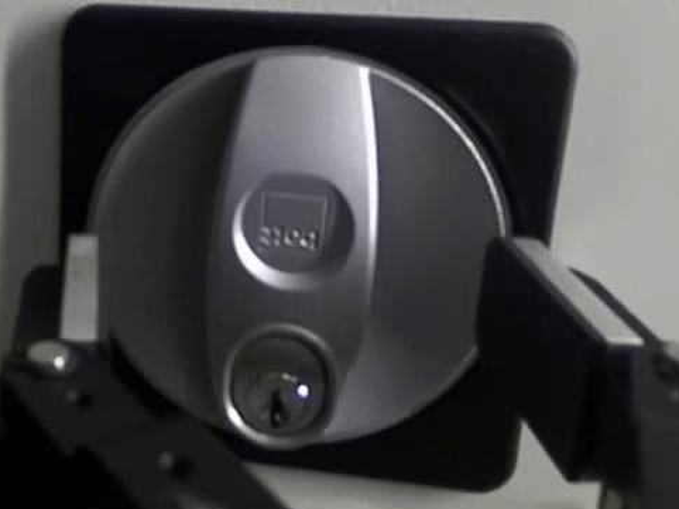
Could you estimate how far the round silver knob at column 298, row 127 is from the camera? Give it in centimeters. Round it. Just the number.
17
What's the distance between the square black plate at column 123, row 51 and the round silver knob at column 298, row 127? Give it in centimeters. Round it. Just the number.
4
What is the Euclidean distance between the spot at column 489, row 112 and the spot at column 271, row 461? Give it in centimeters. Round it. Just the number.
8
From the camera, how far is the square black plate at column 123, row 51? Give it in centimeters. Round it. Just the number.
18
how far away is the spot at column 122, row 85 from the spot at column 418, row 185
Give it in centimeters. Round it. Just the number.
6
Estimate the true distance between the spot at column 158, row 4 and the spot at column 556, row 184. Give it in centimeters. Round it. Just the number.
8
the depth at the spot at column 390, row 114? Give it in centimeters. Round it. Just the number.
18
